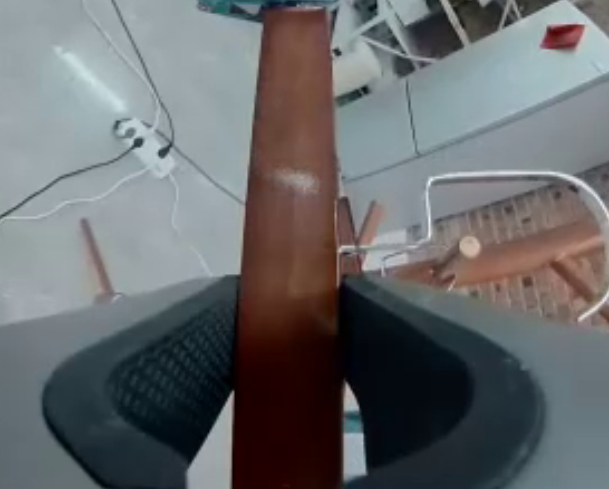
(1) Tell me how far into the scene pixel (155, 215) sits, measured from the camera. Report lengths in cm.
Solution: 107.1 cm
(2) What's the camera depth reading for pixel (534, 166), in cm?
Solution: 127.1 cm
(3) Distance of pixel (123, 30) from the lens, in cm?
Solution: 99.6 cm
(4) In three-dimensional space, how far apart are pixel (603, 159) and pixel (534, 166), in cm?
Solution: 34.0 cm
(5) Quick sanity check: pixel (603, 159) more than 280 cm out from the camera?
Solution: no
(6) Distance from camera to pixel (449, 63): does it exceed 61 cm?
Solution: yes
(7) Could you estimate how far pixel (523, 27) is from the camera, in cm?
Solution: 107.9 cm
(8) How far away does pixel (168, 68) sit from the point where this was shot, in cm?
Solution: 116.1 cm
